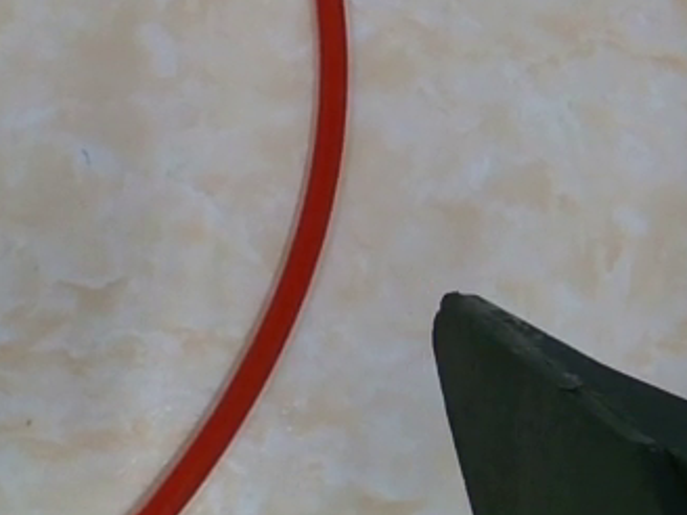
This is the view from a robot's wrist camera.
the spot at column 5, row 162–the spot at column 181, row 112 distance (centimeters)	7.7
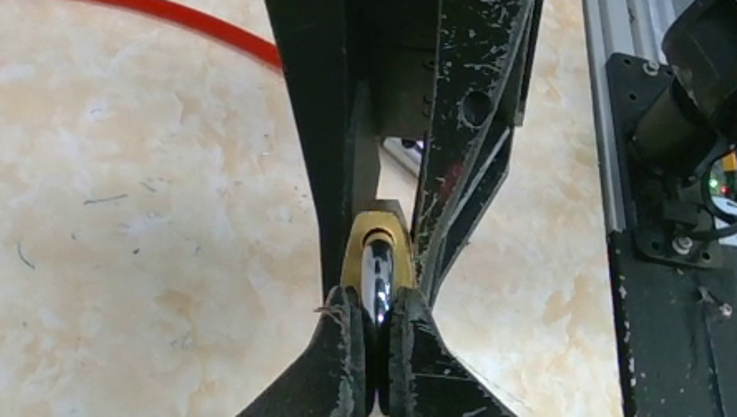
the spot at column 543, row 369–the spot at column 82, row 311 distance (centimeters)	27.0
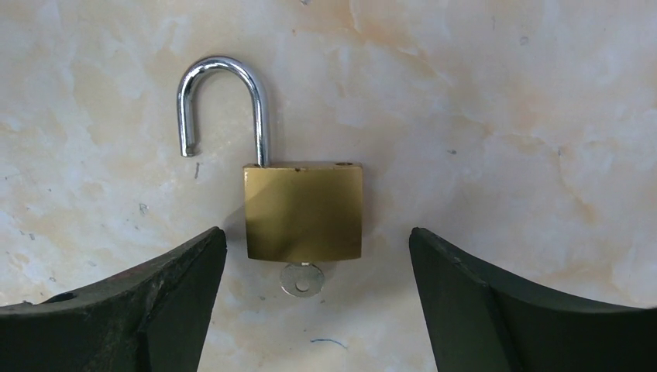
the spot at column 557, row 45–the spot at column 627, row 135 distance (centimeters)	5.1
